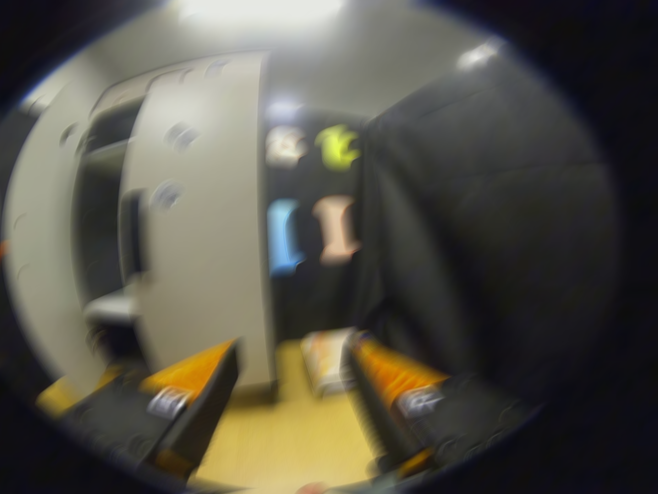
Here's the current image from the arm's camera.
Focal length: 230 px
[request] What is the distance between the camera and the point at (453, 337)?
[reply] About 72.3 centimetres from the camera.
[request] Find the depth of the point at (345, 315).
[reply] Close to 107.0 centimetres.
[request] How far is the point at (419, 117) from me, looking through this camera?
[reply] Maybe 82.1 centimetres.
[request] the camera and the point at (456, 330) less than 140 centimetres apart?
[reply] yes
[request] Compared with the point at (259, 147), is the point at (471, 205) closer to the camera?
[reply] no
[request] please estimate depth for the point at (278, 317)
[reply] It's roughly 90.3 centimetres from the lens.
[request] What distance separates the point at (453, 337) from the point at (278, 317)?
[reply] Looks like 77.2 centimetres.
